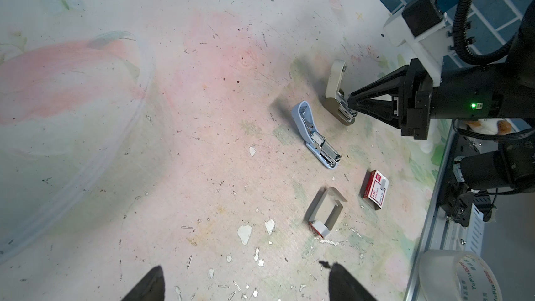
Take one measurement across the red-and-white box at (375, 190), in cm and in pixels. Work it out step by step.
Physical span ~ 5.1 cm
Edge pixels: (372, 203), (381, 173)
Span in the image = sqrt((381 - 372)**2 + (203 - 173)**2) = 31 px
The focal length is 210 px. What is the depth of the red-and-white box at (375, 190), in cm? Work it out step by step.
Distance = focal length * physical span / span in the image = 210 * 5.1 / 31 = 34.5 cm
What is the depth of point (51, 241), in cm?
19.5
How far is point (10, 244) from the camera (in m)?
0.185
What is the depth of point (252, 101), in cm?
31.3
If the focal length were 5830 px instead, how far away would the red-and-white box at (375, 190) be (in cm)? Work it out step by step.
Distance = focal length * physical span / span in the image = 5830 * 5.1 / 31 = 959.1 cm
